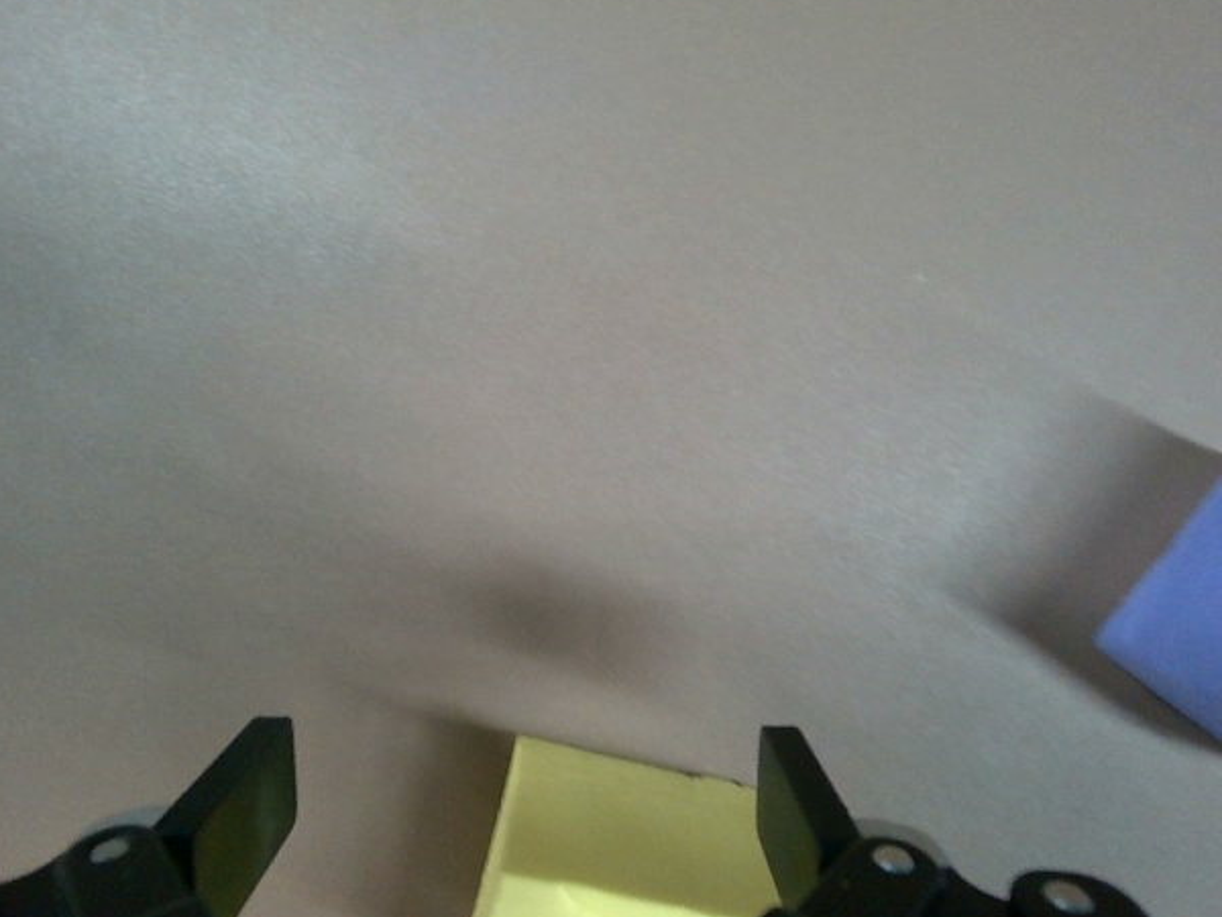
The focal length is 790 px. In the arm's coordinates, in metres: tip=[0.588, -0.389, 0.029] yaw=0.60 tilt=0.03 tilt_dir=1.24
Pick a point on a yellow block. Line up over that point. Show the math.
Yellow block: at (614, 854)
Where the gripper would land: (532, 704)
Error right in the image ≈ 0.017 m
Error up in the image ≈ -0.012 m
Image right, in the arm's axes = (cos(yaw), sin(yaw)) = (cos(0.60), sin(0.60)) = (0.825, 0.565)
Image up, in the arm's axes = (-sin(yaw), cos(yaw)) = (-0.565, 0.825)
Move = error right × image right + error up × image up = 0.017 × (0.825, 0.565) + (-0.012) × (-0.565, 0.825) = (0.021, 0.000) m
Goal = tip + move = (0.588, -0.389) + (0.021, 0.000) = (0.609, -0.389) m
Length of the move = √(0.021² + 0.000²) = 0.021 m
Lined up to begin with (within 0.02 m)? 0.021 ≥ 0.02, so no
